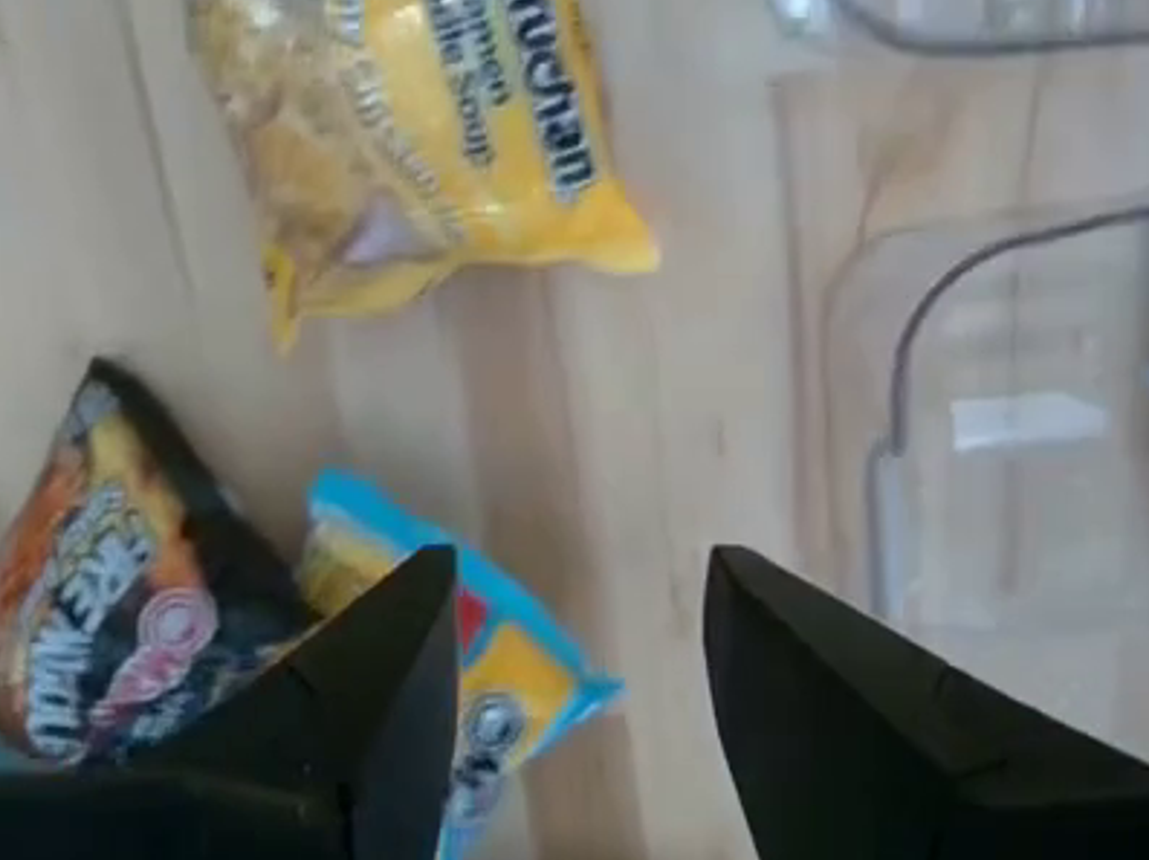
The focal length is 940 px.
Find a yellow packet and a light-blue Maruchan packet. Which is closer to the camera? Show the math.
Yellow packet: at (386, 27), depth ≈ 26.4 cm
Light-blue Maruchan packet: at (533, 687), depth ≈ 30.4 cm
Compare the depths: 26.4 < 30.4
Answer: yellow packet
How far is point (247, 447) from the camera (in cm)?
33.8
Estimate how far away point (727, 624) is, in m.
0.096
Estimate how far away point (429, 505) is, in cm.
34.0
